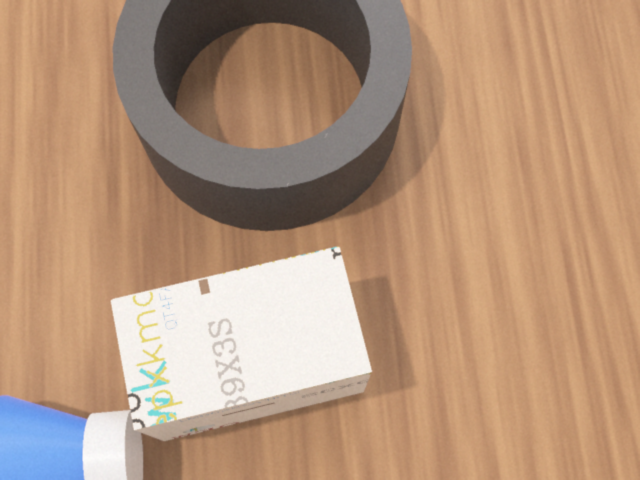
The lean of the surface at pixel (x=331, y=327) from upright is 90°.
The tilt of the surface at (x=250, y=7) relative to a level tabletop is 90°.
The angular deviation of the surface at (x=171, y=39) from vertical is 0°.
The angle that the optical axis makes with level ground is 73°.
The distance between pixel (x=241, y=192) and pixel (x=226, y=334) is 5 cm.
